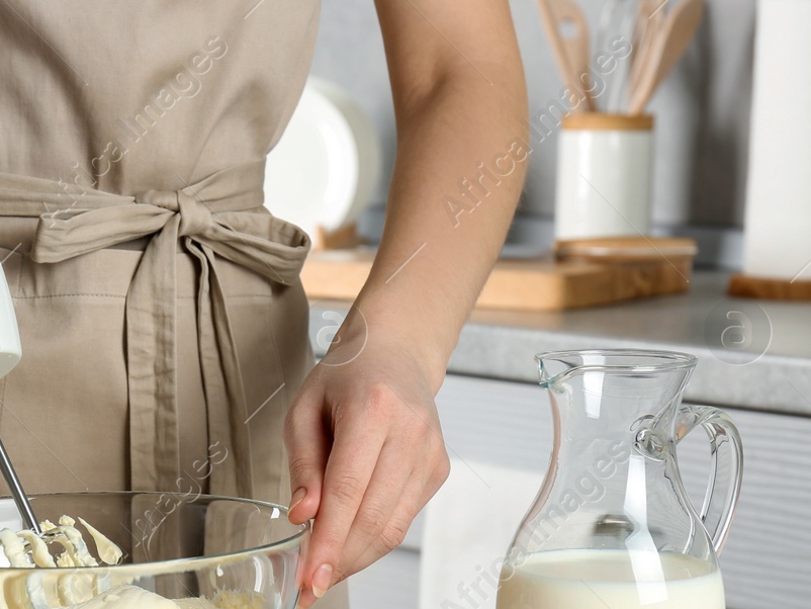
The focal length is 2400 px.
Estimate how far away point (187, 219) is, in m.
1.28
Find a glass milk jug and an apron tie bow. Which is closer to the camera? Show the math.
Glass milk jug: pixel (614, 564), depth ~ 99.9 cm
Apron tie bow: pixel (155, 294), depth ~ 127.5 cm
Comparison: 99.9 < 127.5
Closer to the camera: glass milk jug
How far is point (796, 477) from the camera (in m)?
1.65
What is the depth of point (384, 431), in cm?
107.1
